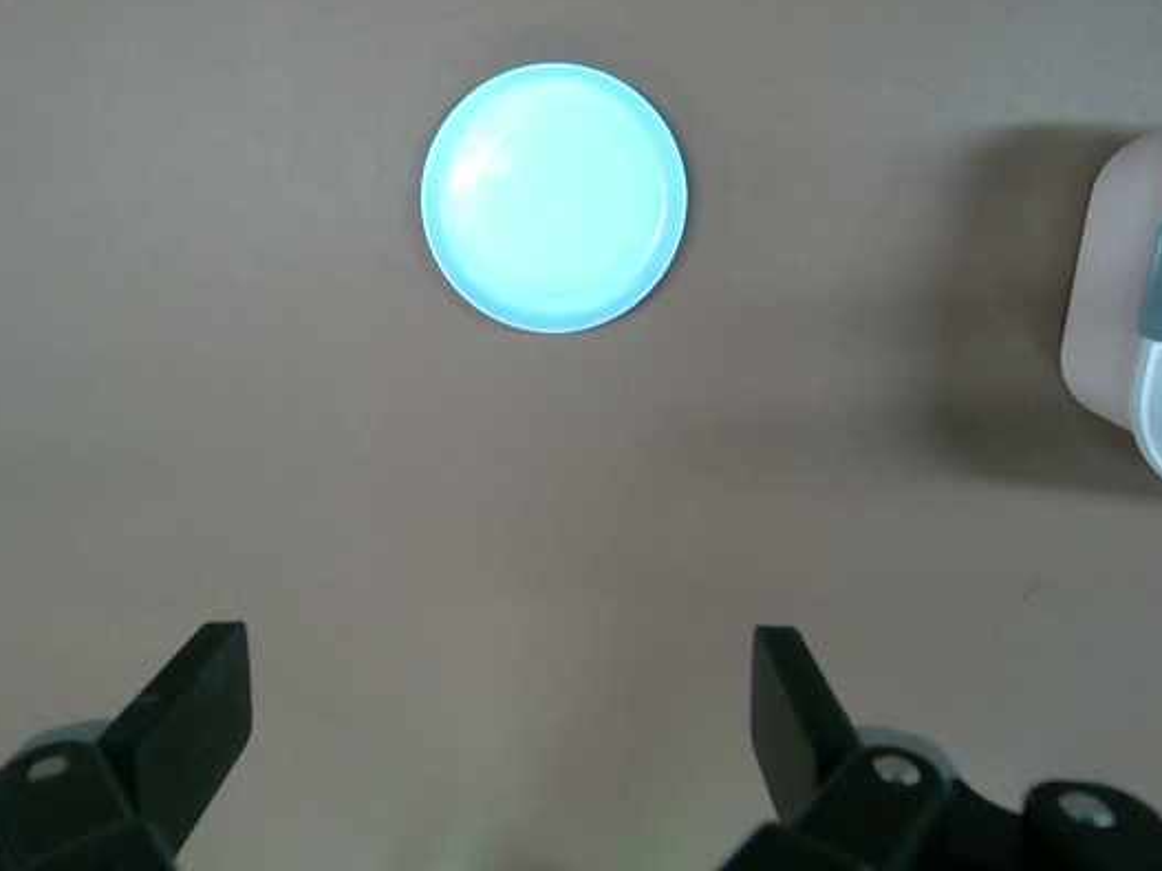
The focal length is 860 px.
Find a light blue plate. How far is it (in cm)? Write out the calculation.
Pixel: (554, 199)
Endpoints: (554, 65), (554, 331)
Span in pixels = 331 - 65 = 266 px
Actual span: about 18.4 cm
Distance = focal length * actual span / span in pixels = 860 * 18.4 / 266 = 59.5 cm
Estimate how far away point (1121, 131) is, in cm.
58.5
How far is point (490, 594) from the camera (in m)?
0.663
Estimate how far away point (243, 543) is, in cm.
66.8
